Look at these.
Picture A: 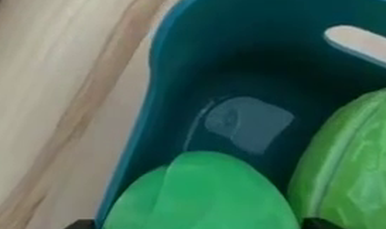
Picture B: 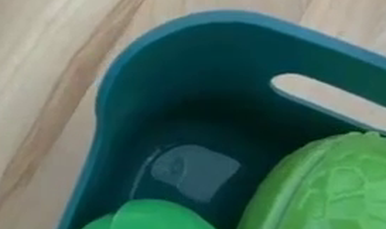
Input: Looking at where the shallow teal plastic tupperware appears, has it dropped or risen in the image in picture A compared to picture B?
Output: risen
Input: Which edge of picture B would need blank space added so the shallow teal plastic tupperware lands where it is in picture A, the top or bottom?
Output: bottom
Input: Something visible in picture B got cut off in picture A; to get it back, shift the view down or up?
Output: up
